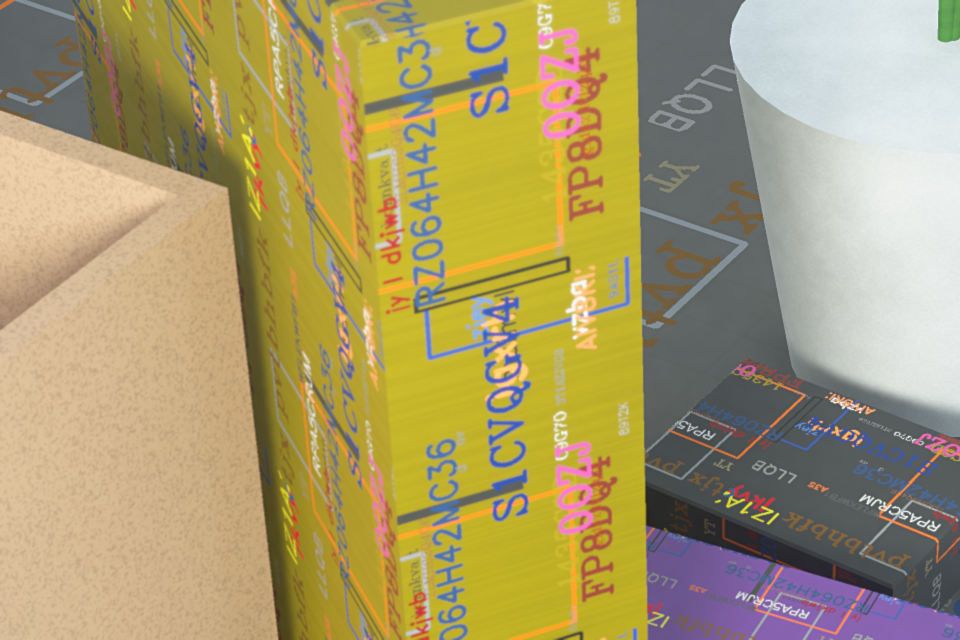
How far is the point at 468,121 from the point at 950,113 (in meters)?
0.318

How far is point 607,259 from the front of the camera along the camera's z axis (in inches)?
22.33

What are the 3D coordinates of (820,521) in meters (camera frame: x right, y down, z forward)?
(0.092, 0.055, 0.816)

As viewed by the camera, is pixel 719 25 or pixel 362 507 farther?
pixel 719 25

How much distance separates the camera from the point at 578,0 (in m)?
0.533

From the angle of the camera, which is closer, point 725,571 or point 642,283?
point 725,571

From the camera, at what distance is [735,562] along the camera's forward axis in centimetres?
77.3

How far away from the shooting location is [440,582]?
0.595m

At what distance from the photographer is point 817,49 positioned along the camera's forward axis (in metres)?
0.858

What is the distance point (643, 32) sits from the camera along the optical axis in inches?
42.92

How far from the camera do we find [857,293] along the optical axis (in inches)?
33.75

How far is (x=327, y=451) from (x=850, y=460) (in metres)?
0.254

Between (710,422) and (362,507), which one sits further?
(710,422)

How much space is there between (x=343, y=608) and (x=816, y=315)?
27.2 cm

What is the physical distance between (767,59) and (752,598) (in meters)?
0.172

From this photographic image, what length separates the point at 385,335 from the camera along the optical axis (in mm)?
556

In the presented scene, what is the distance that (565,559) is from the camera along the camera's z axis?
604mm

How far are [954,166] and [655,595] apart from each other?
0.147 meters

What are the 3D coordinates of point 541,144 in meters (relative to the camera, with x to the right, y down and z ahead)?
(0.011, -0.032, 0.547)

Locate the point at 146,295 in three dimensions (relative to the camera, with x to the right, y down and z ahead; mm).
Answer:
(-66, -5, 597)

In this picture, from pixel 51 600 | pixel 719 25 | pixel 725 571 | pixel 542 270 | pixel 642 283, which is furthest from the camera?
pixel 719 25

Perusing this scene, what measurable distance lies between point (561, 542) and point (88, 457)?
3.76 inches

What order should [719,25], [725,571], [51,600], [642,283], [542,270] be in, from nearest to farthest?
[542,270] → [51,600] → [725,571] → [642,283] → [719,25]
